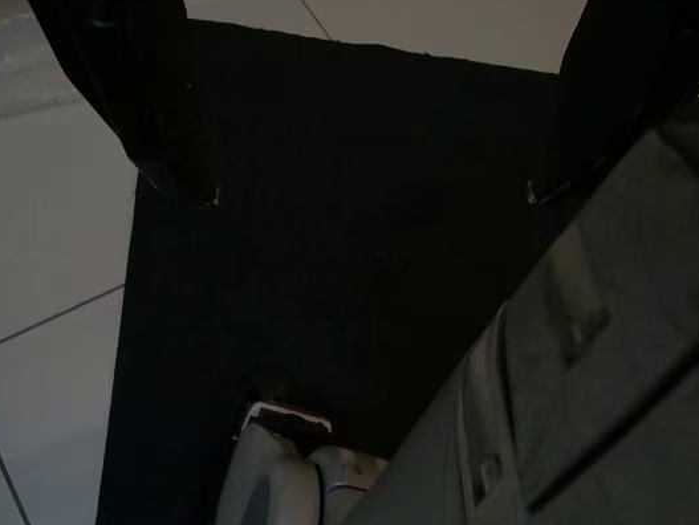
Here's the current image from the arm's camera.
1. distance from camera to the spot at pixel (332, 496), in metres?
~0.325 metres
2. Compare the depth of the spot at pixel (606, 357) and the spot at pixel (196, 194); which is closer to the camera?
the spot at pixel (606, 357)
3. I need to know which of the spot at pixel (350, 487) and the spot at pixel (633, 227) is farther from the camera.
the spot at pixel (350, 487)
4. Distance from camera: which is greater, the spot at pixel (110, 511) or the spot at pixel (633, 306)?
the spot at pixel (110, 511)
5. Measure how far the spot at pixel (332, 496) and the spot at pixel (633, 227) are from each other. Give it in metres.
~0.296 metres
